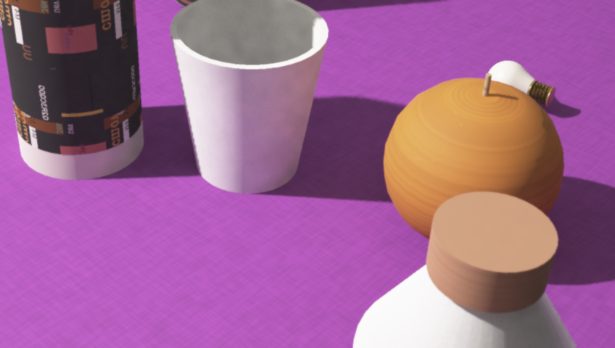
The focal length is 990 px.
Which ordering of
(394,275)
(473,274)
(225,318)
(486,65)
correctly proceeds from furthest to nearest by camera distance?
(486,65), (394,275), (225,318), (473,274)

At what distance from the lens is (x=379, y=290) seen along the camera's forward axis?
16.90 inches

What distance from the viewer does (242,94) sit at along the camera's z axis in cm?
43.5

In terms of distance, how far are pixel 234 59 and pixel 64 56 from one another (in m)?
0.090

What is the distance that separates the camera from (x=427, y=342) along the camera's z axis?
0.797ft

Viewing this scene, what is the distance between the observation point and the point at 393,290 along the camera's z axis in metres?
0.269

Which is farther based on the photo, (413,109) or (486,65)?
(486,65)

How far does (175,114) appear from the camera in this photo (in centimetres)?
53.1

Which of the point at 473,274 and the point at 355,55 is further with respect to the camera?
the point at 355,55

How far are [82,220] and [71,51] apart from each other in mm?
77

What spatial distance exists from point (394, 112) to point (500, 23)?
13.2cm

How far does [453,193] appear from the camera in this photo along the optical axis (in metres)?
0.410

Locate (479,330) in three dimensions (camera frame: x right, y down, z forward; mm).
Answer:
(41, 37, 238)

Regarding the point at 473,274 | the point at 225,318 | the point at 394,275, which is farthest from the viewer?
the point at 394,275

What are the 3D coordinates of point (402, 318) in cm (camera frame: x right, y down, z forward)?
(2.4, 3.7, 25.1)

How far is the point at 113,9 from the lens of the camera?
17.29 inches

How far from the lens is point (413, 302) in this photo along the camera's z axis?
250mm

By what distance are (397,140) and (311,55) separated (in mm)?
53

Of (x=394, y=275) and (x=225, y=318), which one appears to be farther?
(x=394, y=275)

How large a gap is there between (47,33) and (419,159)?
17.0cm

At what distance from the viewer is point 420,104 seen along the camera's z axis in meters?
0.429

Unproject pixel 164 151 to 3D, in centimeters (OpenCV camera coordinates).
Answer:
(-7.2, -1.1, 50.3)

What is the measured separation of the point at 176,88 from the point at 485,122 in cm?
20.5
